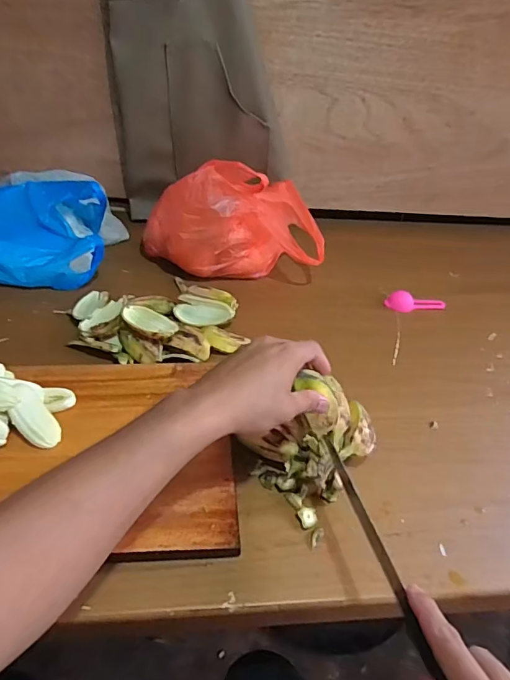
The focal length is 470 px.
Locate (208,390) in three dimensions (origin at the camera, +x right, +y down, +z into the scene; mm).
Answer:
(-38, 41, 380)

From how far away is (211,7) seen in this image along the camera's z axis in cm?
73.8

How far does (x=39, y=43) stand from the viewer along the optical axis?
788 millimetres

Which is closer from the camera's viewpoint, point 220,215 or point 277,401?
point 277,401

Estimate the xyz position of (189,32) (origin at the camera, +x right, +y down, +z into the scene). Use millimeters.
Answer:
(-106, -498, 756)

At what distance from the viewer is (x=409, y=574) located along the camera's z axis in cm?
46.3

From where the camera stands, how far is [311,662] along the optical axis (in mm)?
1045

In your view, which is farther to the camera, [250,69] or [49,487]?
[250,69]

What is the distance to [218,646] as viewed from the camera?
3.453 feet

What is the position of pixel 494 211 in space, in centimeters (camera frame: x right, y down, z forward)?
(58.1, -31.3, 113.4)

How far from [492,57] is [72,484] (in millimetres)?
1001

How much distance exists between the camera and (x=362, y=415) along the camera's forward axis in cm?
56.3

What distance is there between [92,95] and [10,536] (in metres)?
0.826

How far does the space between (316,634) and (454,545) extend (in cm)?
73.8

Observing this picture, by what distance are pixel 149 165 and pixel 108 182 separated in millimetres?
126

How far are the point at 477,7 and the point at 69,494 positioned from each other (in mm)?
982

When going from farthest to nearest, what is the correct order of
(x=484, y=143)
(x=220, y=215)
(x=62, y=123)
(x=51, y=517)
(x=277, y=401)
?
(x=484, y=143) > (x=62, y=123) > (x=220, y=215) > (x=277, y=401) > (x=51, y=517)

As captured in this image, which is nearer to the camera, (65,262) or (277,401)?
(277,401)

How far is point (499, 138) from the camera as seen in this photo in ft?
3.252

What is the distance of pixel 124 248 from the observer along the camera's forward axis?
2.931 feet

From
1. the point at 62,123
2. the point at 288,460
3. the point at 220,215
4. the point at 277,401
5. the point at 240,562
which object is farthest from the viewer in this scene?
the point at 62,123

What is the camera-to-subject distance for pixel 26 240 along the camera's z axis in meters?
0.783

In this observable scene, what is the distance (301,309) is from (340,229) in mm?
360
